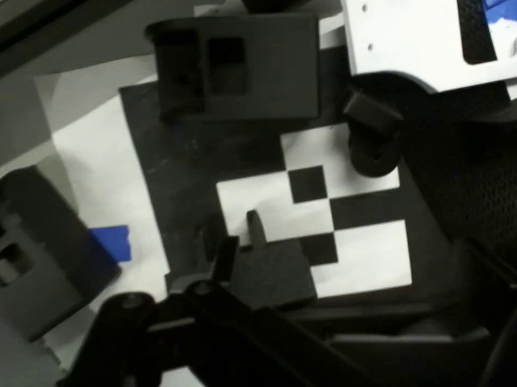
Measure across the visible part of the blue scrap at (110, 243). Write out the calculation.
Physical size ≈ 1.9 cm
Edges: (109, 226), (112, 257)
Apparent size = √((112 − 109)² + (257 − 226)²) = 31 px
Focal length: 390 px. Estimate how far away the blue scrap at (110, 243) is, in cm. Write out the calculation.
Distance = focal length × physical size ÷ apparent size = 390 × 1.9 ÷ 31 = 23.9 cm
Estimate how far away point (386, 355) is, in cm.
9.1
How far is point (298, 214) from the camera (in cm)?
23.4
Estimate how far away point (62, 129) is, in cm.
22.7
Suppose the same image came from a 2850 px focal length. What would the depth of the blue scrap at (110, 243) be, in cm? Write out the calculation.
Distance = focal length × physical size ÷ apparent size = 2850 × 1.9 ÷ 31 = 174.7 cm
